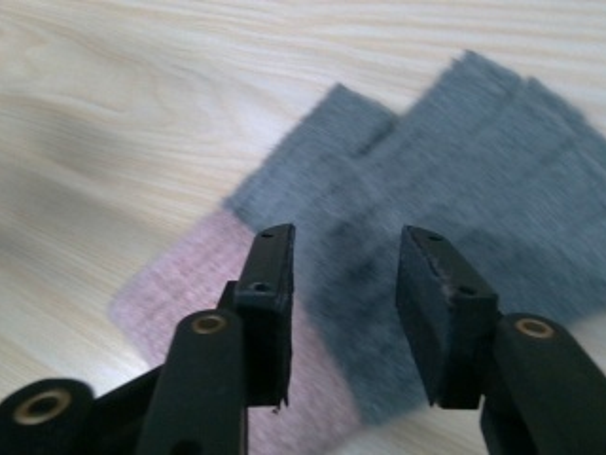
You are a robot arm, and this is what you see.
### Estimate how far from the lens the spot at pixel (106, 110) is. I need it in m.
0.215 m

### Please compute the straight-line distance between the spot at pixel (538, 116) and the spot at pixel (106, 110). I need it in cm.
20.0 cm

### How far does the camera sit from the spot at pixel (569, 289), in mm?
117 mm

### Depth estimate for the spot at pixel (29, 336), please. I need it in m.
0.194 m

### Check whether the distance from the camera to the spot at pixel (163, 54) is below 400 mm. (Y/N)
Y

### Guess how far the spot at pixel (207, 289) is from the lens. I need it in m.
0.167 m

